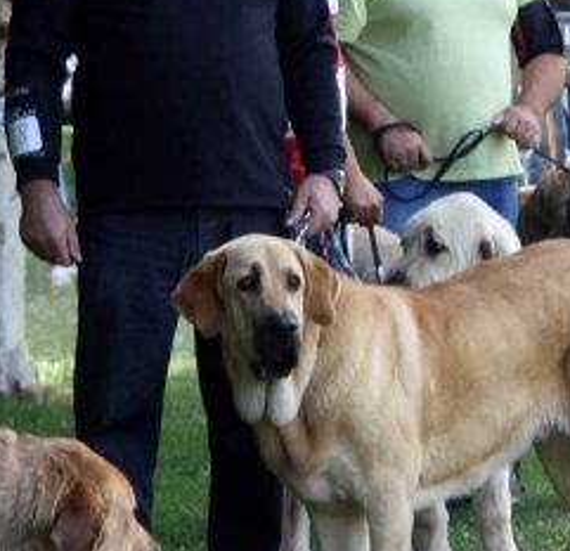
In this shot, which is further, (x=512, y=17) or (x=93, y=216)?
(x=512, y=17)

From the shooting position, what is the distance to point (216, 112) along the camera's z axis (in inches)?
562

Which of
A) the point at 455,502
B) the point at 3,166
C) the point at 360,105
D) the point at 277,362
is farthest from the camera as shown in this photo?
the point at 3,166

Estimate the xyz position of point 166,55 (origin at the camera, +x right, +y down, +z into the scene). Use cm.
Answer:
(-32, -60, 1422)

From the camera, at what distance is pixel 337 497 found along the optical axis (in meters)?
14.1

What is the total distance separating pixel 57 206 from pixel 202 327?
0.80 m

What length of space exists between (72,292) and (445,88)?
66.9 feet

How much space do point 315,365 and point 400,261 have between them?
3.46 metres

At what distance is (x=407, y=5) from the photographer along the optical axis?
17.2 meters

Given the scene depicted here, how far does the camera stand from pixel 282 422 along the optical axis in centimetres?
1385

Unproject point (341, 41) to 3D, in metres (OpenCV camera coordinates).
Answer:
(0.19, -0.78, 17.42)

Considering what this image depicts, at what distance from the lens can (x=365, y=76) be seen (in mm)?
17609

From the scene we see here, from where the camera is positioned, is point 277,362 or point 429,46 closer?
point 277,362

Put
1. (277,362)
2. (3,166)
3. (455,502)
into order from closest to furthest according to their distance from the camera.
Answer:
(277,362)
(455,502)
(3,166)

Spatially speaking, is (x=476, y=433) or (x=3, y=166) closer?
(x=476, y=433)

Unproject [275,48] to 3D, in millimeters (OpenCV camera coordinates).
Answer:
(-26, -632, 14611)

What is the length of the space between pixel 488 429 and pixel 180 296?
122cm

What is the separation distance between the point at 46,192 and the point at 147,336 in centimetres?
51

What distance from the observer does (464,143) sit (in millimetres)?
17431

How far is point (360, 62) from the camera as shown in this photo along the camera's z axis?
17.6m

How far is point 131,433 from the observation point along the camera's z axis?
577 inches

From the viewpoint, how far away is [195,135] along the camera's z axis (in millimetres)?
14275

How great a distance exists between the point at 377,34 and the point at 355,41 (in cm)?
8
